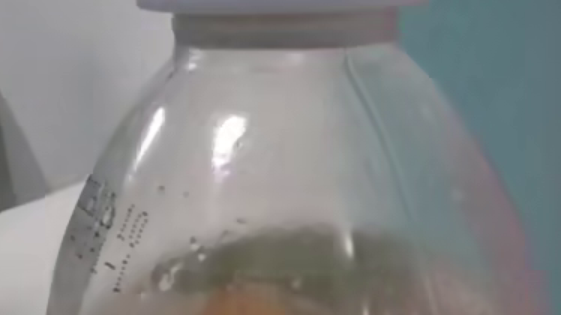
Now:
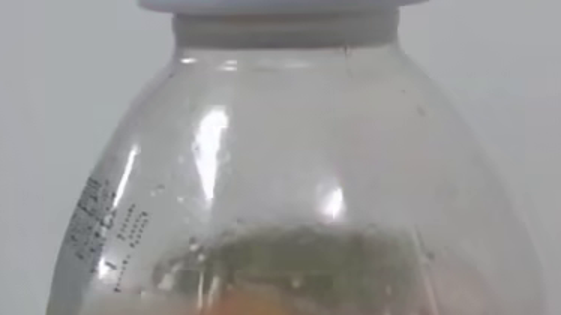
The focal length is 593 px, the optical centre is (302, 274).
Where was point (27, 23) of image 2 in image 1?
out of view
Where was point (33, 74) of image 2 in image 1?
out of view
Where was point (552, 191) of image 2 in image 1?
out of view
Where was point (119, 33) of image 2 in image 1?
out of view
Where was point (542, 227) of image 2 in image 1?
out of view
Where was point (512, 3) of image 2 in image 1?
out of view
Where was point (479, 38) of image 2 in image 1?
out of view
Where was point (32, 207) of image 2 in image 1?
out of view
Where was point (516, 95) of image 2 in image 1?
out of view
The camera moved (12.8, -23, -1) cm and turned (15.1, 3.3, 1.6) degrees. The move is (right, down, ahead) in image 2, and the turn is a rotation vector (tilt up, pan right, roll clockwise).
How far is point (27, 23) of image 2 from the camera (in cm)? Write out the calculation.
Same point in image 1: out of view, so can't triangulate
Depth by eye ~ 52.6 cm
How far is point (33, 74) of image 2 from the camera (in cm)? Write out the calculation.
Same point in image 1: out of view, so can't triangulate
Depth by eye ~ 54.4 cm
